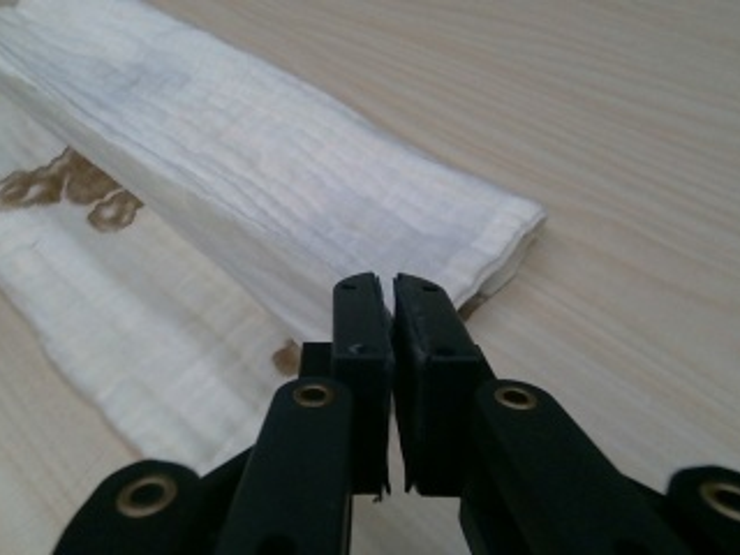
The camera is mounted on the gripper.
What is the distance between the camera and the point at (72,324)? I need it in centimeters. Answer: 16.3 centimeters, roughly.
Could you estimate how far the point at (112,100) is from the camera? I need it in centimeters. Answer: Looks like 22.8 centimeters.
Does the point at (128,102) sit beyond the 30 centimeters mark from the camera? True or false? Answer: false
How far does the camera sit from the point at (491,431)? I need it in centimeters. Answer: 6.4 centimeters from the camera.
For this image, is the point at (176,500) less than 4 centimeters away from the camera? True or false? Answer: false
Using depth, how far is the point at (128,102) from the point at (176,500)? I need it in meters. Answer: Straight line: 0.224 meters.
